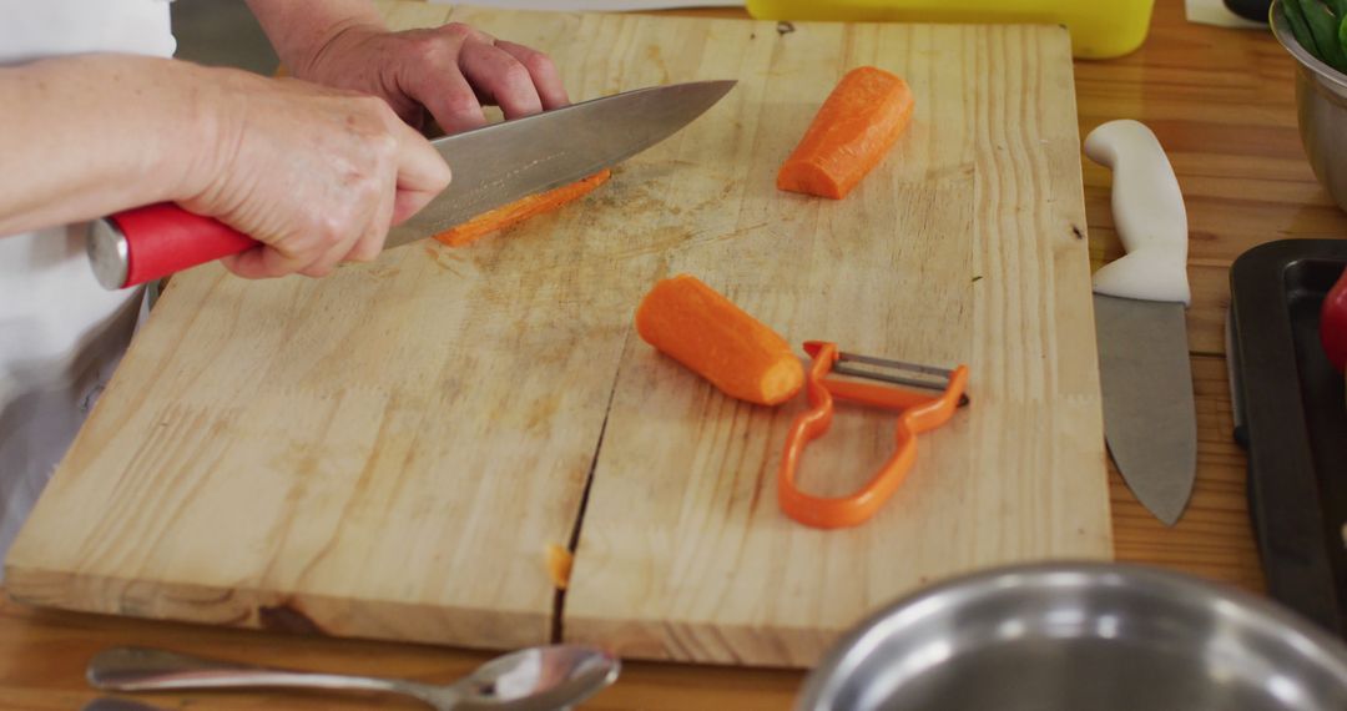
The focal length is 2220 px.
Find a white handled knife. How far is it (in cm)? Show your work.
Location: (1145, 322)
Edges: (1129, 120), (1165, 524)
Size in the image = sqrt((1165 - 1129)**2 + (524 - 120)**2) = 406 px
Physical size ~ 20.0 cm
Distance from the camera = focal length * physical size / size in the image = 2220 * 20.0 / 406 = 109.4 cm
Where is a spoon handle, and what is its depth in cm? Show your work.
Location: (207, 674)
Edges: (89, 665), (407, 690)
Size in the image = sqrt((407 - 89)**2 + (690 - 665)**2) = 319 px
Physical size ~ 13.3 cm
Distance from the camera = focal length * physical size / size in the image = 2220 * 13.3 / 319 = 92.6 cm
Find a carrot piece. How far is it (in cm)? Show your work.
Location: (520, 210)
Edges: (439, 240), (611, 171)
Size in the image = sqrt((611 - 439)**2 + (240 - 171)**2) = 185 px
Physical size ~ 9.7 cm
Distance from the camera = focal length * physical size / size in the image = 2220 * 9.7 / 185 = 116.4 cm
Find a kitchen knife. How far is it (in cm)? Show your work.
Location: (465, 193)
Edges: (94, 265), (729, 86)
Size in the image = sqrt((729 - 94)**2 + (265 - 86)**2) = 660 px
Physical size ~ 33.8 cm
Distance from the camera = focal length * physical size / size in the image = 2220 * 33.8 / 660 = 113.7 cm
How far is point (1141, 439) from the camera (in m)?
1.032
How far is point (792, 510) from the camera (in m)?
0.969
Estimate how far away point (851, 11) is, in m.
1.386
